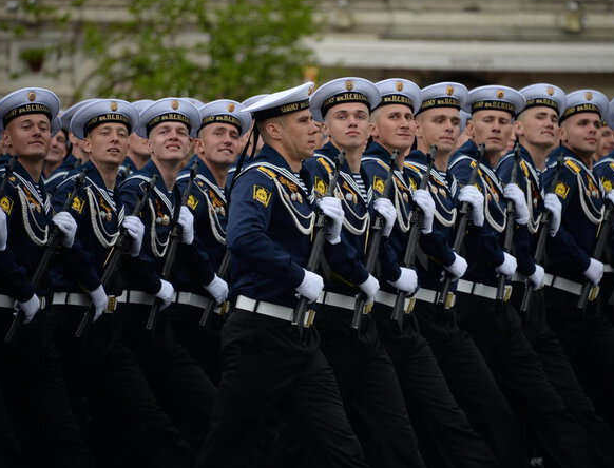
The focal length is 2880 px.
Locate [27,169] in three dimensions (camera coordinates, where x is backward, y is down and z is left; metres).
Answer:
(-15.25, -0.34, 1.48)

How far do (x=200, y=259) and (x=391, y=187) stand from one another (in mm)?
1559

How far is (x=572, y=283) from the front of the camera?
17.8 meters

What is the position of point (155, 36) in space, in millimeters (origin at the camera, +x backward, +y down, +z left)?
(-44591, -3062, 2343)

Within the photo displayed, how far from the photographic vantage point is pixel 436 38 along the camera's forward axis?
51.3 metres

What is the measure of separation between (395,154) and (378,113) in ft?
3.00

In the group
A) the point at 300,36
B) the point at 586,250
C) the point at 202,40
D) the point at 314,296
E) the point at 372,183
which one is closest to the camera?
the point at 314,296

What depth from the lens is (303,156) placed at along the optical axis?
1384 centimetres

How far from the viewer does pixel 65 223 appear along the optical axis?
14.8 metres

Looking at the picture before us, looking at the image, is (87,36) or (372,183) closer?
(372,183)

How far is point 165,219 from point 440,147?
1712 millimetres

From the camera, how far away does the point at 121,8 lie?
52121 mm

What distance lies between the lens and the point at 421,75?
51690mm

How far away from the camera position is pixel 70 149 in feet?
71.8

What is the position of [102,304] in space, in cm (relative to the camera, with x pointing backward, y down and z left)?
(-1528, 37, 108)

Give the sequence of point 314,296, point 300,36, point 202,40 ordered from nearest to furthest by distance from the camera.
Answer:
point 314,296 → point 300,36 → point 202,40

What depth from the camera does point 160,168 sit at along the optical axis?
17030 millimetres

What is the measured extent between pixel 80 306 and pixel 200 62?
114 feet

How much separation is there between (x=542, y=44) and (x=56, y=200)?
117 feet

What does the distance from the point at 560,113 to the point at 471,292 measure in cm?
285

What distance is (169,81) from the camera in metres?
40.0

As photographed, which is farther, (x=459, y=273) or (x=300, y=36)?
(x=300, y=36)

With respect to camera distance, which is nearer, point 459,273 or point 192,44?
point 459,273
